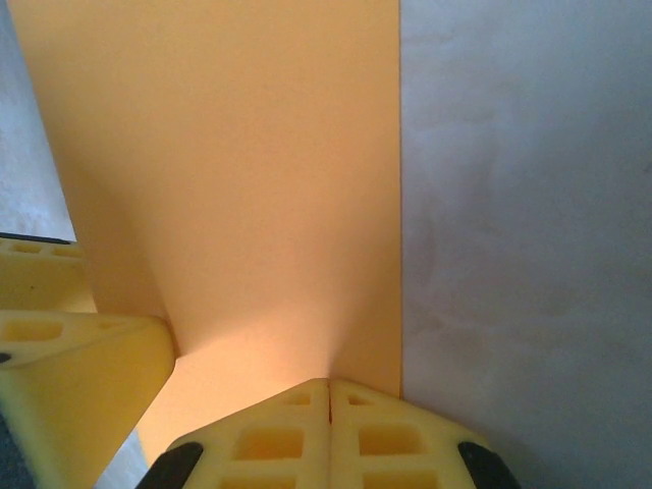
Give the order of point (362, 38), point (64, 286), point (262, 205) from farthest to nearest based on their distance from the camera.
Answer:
1. point (64, 286)
2. point (262, 205)
3. point (362, 38)

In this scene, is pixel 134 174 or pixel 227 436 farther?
pixel 134 174

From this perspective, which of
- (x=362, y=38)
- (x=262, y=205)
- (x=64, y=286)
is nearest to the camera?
(x=362, y=38)

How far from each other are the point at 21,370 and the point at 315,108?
0.066 m

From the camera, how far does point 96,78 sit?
8.8cm

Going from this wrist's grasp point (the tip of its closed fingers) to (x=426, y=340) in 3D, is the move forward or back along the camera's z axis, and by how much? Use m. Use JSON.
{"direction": "back", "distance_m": 0.021}

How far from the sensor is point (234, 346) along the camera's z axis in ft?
0.329

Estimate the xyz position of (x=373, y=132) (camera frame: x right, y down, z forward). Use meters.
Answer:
(0.008, -0.019, 0.065)

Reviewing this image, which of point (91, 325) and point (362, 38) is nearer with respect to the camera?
point (362, 38)

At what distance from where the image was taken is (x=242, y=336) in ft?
0.319

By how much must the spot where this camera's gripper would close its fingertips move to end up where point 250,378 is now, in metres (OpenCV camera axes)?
(-0.020, -0.002, 0.009)

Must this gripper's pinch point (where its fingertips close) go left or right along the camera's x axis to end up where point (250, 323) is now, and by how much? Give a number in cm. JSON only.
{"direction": "left", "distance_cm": 1.9}

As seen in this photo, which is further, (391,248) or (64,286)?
(64,286)

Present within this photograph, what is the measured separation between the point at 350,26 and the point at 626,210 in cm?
4.5

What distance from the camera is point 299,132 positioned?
0.235 ft

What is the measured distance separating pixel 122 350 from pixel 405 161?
0.237ft

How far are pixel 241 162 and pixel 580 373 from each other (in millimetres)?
67

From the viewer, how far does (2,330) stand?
0.260ft

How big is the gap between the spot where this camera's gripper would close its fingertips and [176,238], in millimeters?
52

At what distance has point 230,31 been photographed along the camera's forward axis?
7.1 centimetres

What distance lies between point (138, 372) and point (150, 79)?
0.214ft

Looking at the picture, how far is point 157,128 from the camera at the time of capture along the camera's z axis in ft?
0.283

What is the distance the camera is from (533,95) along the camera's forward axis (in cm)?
4.9

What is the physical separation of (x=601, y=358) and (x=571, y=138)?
1.17 inches

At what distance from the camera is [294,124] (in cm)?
7.2

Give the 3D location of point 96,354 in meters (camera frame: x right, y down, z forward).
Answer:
(-0.047, 0.021, 0.080)

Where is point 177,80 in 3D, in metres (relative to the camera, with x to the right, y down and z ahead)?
(-0.030, -0.034, 0.080)
